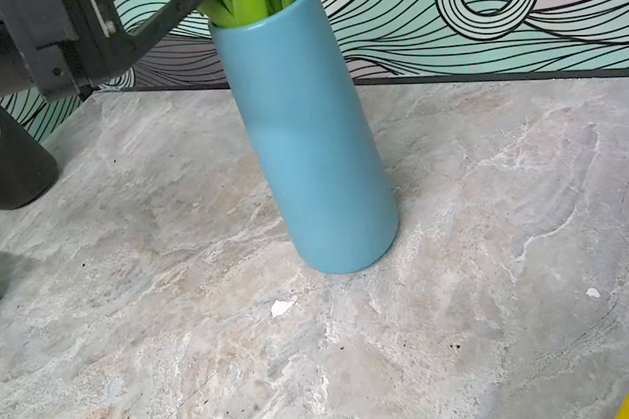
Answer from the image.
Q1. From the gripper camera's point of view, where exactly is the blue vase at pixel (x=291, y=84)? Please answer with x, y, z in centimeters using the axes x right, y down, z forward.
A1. -3.0, -6.4, 27.9

